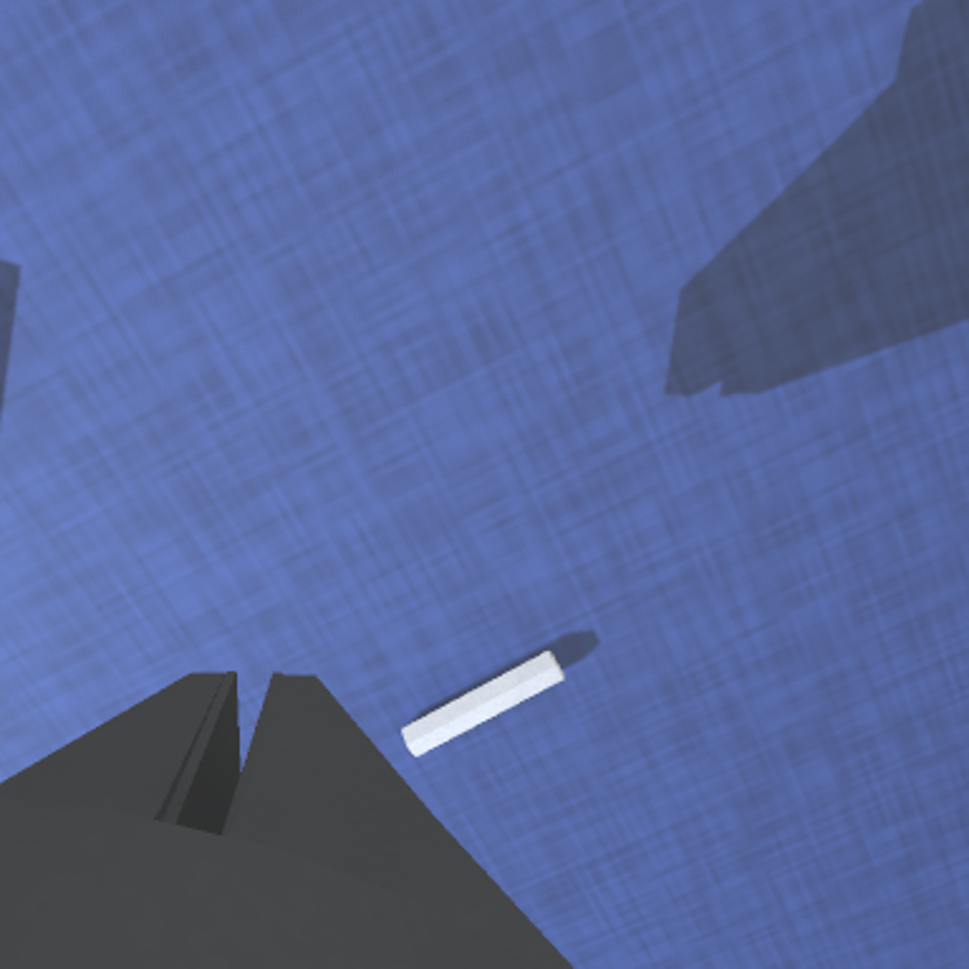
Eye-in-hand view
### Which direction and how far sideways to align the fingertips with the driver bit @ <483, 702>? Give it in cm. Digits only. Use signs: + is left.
-3.6

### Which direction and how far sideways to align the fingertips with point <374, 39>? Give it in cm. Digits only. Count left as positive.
-1.4

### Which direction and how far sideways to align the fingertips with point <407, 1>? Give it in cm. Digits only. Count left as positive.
-2.0

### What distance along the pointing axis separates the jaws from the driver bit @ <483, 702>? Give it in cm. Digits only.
4.8

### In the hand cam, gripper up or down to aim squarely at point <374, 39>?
up

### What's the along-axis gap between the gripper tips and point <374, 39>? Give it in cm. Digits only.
5.5

